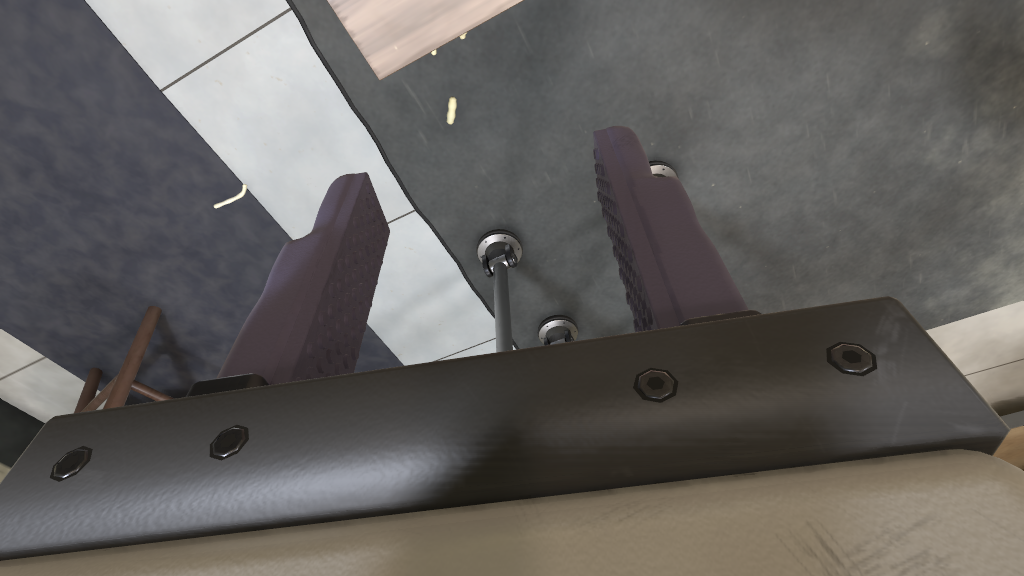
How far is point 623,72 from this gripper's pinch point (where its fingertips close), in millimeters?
874

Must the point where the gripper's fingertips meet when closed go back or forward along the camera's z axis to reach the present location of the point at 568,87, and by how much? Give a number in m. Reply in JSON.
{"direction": "forward", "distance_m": 0.795}

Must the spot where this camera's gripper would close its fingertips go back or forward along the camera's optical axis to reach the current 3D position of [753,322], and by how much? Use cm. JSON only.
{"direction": "back", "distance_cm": 8.5}

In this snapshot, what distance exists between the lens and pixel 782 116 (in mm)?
990

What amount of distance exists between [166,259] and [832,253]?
1435 millimetres

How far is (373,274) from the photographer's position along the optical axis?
0.453 ft

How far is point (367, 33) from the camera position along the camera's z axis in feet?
1.206

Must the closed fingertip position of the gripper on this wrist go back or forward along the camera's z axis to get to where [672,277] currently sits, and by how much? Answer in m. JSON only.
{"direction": "back", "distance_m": 0.059}

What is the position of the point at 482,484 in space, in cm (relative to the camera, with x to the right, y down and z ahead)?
(-0.3, 2.0, 5.5)

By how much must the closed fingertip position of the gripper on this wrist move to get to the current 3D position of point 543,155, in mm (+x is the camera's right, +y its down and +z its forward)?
(66, -220, 876)

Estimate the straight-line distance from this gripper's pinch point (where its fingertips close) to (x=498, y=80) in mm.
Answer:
849

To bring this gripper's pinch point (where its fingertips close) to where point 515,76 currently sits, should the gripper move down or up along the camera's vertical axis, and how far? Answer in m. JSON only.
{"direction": "up", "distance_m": 0.332}

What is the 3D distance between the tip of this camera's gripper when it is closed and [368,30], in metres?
0.275

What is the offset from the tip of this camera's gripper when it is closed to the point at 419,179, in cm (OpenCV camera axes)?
(-17.1, -18.0, 90.1)

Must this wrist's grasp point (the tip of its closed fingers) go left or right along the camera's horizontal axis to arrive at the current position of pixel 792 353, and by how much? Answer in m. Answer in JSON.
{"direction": "right", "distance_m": 0.038}

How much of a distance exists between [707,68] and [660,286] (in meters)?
0.969

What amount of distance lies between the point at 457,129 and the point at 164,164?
55.1cm

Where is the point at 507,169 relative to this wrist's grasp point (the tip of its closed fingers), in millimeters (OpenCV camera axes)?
(-1, -198, 893)

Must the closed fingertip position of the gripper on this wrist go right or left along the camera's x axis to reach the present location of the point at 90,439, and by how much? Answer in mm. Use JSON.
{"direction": "left", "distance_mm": 47}

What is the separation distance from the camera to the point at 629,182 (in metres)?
0.116
